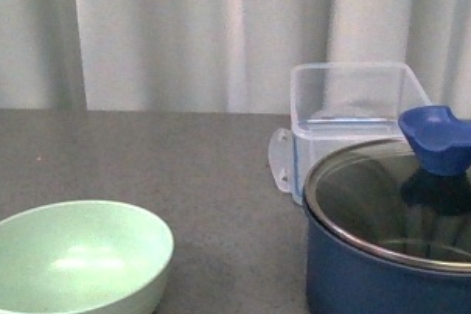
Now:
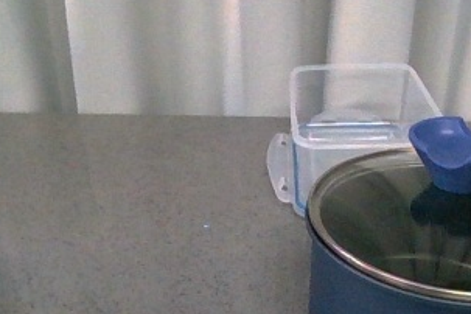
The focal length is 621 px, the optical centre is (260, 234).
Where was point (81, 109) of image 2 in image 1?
[90, 106]
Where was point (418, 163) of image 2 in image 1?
[409, 151]
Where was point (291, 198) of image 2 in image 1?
[291, 188]
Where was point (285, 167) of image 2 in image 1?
[285, 159]
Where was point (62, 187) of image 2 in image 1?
[73, 177]
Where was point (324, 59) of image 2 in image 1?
[324, 58]
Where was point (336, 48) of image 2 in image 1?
[336, 48]
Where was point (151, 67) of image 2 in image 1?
[158, 65]
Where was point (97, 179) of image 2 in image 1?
[106, 170]
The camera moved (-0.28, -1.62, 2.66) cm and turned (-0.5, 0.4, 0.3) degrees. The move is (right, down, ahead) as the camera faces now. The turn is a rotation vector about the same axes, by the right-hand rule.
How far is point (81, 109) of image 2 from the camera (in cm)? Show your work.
In image 1: (90, 106)
Lens distortion: small
Corrected for the turn = (90, 106) rotated by (0.5, -0.4, -0.3) degrees = (84, 101)
Shift in y = 101 − 109 = -8 px, too small to triangulate
Depth by eye ≈ 76.4 cm
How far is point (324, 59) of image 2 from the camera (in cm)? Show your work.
In image 1: (324, 58)
Lens distortion: small
Corrected for the turn = (324, 58) rotated by (0.5, -0.4, -0.3) degrees = (319, 52)
Shift in y = 52 − 59 = -7 px, too small to triangulate
Depth by eye ≈ 73.7 cm
